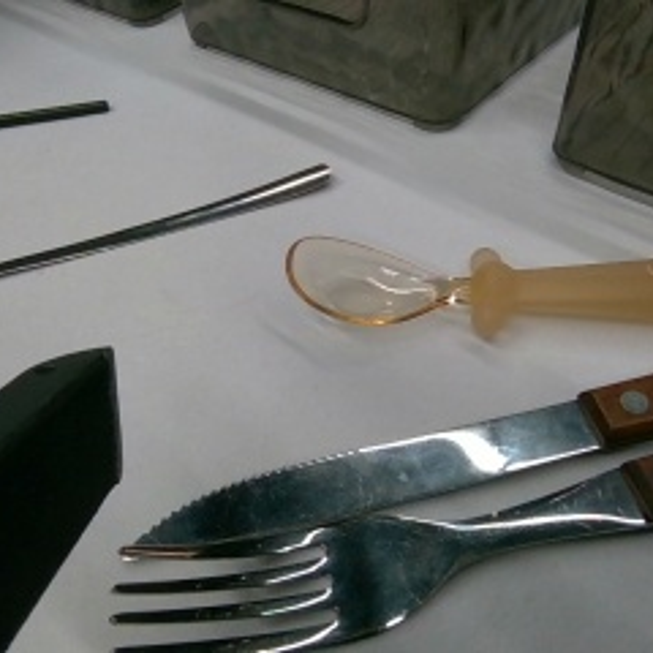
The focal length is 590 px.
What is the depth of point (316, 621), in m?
0.116
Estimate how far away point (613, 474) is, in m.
0.124
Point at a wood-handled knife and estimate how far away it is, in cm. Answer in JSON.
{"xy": [393, 480], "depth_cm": 13.2}
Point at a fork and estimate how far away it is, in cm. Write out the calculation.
Location: (352, 575)
Edge pixels: (390, 514), (408, 616)
Apparent size = sqrt((408 - 390)**2 + (616 - 514)**2) = 104 px
Physical size ~ 2.0 cm
Depth = focal length * physical size / apparent size = 590 * 2.0 / 104 = 11.3 cm
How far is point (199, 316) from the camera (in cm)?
17.2
